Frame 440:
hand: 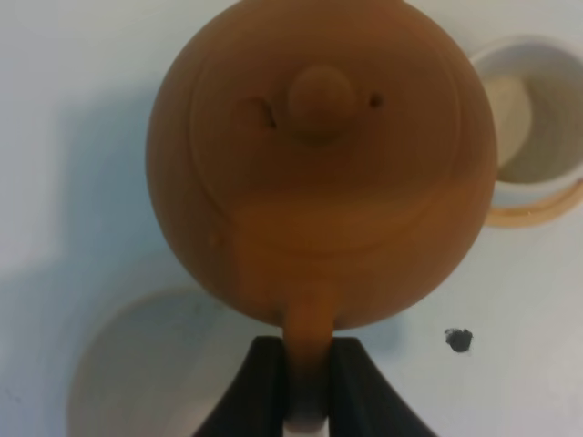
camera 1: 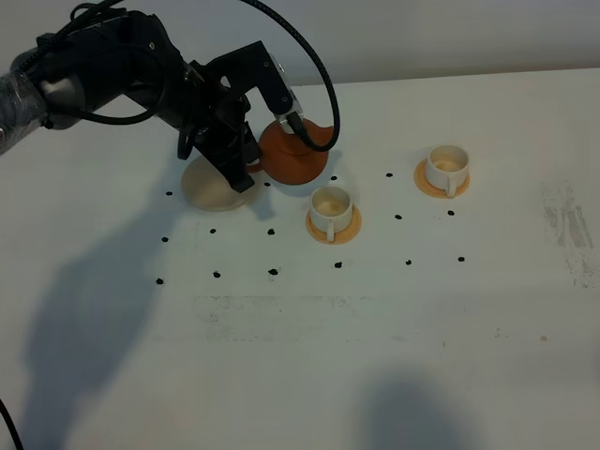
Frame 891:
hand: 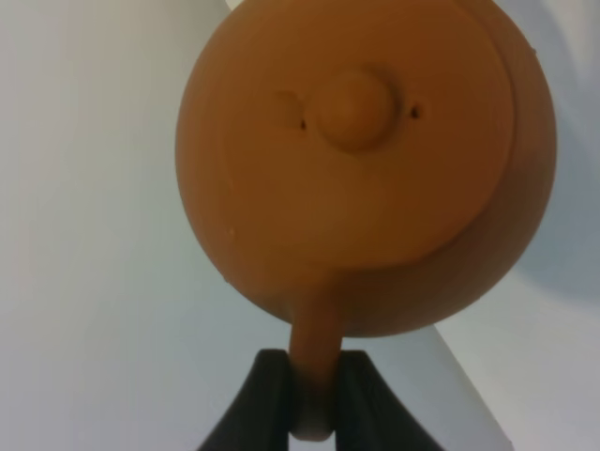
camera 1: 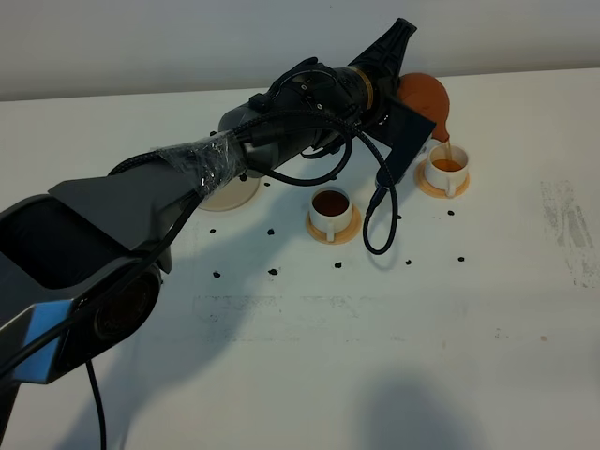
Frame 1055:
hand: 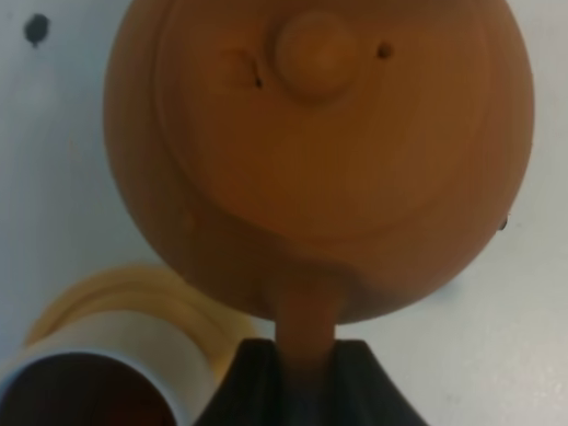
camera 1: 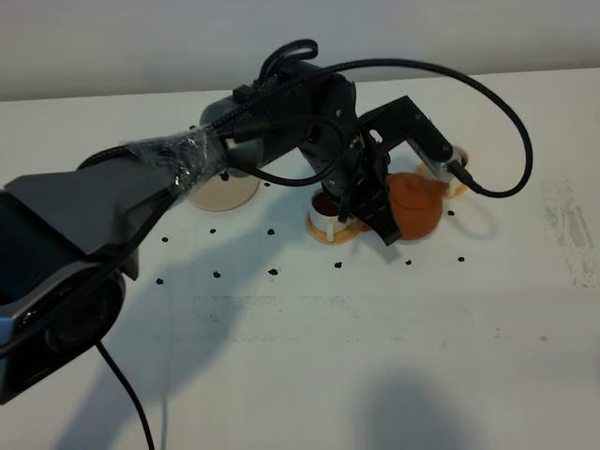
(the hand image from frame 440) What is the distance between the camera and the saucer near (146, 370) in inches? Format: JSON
{"result_in": 9.5}
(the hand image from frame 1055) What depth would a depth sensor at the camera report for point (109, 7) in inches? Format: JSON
{"result_in": 7.6}
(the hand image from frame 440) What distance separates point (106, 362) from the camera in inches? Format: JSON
{"result_in": 9.6}
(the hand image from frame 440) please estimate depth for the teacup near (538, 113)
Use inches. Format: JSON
{"result_in": 8.4}
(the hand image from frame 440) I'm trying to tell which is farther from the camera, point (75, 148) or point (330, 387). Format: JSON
{"result": "point (75, 148)"}
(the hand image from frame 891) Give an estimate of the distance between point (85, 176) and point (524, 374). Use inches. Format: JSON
{"result_in": 10.8}
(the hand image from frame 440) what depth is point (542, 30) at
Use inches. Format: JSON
{"result_in": 8.9}
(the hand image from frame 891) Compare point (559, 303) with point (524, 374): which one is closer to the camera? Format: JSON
{"result": "point (559, 303)"}
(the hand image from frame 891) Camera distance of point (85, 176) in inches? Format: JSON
{"result_in": 14.1}
